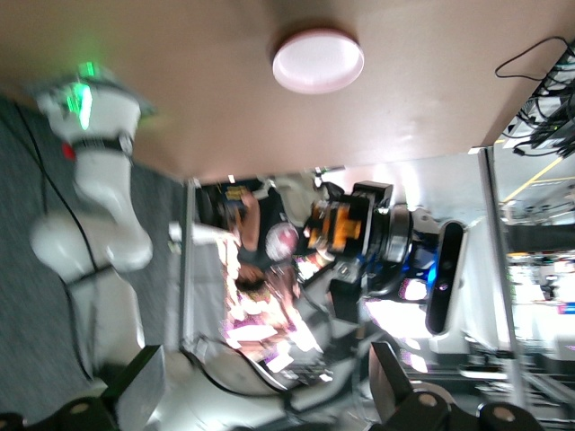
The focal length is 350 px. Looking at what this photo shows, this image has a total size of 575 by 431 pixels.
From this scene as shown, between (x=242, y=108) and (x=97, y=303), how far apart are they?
57.0 centimetres

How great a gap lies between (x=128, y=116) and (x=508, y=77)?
2.968 feet

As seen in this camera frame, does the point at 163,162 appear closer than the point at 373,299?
No

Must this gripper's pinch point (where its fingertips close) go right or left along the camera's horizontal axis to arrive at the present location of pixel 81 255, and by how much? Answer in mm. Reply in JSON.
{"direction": "left", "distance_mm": 366}

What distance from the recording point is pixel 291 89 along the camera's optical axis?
79.5 cm

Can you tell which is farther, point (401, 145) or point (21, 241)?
point (401, 145)

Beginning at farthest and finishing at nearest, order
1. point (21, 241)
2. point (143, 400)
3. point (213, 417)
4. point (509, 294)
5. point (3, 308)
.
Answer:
point (509, 294), point (21, 241), point (3, 308), point (213, 417), point (143, 400)

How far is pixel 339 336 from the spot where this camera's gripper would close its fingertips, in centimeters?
26.1

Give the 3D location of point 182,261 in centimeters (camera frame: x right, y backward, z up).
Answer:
(-43.8, -141.7, -17.3)

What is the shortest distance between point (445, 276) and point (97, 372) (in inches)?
22.84

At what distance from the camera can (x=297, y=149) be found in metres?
1.194

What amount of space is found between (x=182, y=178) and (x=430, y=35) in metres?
1.051

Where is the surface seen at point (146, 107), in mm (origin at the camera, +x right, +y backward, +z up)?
(-363, -876, 284)

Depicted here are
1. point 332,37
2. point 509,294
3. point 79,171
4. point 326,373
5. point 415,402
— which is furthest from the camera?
point 509,294

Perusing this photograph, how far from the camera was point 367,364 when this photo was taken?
424mm

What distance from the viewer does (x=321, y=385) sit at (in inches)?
17.99

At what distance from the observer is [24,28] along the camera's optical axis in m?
0.603

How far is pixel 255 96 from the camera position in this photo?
0.855 m

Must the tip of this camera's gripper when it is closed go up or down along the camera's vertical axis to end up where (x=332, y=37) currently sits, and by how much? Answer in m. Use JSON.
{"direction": "up", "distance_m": 0.403}

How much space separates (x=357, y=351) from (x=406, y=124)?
81.5 centimetres

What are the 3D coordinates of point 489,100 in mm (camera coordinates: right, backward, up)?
(533, -926, 320)

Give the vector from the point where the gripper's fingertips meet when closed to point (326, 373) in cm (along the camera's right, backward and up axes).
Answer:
(5.7, -28.3, -13.7)

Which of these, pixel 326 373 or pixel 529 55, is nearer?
pixel 326 373

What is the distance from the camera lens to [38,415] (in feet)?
2.785

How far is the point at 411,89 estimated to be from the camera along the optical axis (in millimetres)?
855

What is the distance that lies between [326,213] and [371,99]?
2.149 feet

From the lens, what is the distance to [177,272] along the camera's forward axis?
1.530 metres
